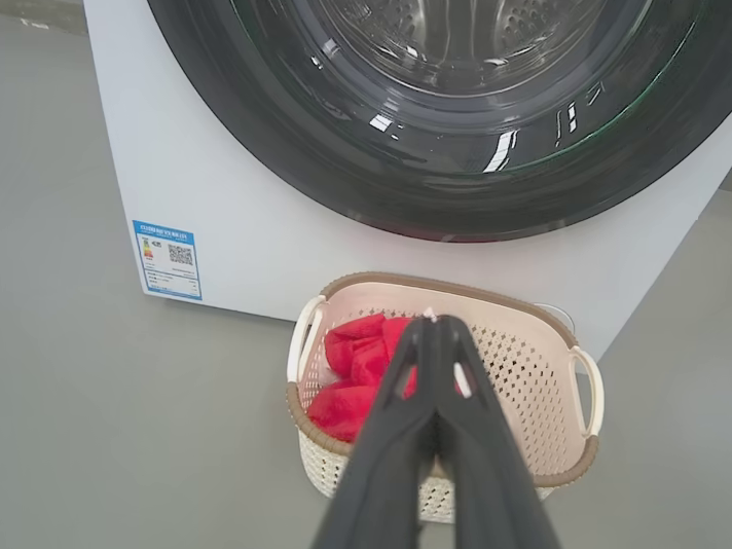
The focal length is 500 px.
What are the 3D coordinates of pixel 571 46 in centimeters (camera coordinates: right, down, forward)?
(18.4, -20.5, 43.2)

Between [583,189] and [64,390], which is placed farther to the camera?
[64,390]

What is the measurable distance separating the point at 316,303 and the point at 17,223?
0.53 metres

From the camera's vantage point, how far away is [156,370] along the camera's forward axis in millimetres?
629

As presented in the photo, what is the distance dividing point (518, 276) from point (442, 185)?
0.17 m

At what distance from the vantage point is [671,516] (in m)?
0.55

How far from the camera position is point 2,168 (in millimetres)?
887

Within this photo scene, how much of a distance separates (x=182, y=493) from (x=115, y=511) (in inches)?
2.32

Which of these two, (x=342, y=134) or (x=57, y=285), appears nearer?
(x=342, y=134)

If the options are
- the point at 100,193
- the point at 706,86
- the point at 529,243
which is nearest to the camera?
the point at 706,86

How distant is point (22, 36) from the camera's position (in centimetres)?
126.0

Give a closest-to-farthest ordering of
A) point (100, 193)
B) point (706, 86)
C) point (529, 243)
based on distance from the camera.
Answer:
1. point (706, 86)
2. point (529, 243)
3. point (100, 193)

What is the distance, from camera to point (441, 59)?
1.554 feet

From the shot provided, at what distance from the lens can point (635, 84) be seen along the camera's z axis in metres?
0.39

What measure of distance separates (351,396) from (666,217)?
376 mm

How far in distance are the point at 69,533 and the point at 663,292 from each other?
3.088ft

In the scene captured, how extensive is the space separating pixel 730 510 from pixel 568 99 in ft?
1.79

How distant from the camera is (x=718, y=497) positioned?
1.873ft

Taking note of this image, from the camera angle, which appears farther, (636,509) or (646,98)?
(636,509)

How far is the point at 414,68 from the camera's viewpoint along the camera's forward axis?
1.575 feet

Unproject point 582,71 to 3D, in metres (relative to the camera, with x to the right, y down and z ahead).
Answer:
(0.195, -0.184, 0.432)

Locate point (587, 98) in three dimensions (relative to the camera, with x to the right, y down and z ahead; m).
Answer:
(0.195, -0.156, 0.421)

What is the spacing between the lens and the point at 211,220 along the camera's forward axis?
585 millimetres
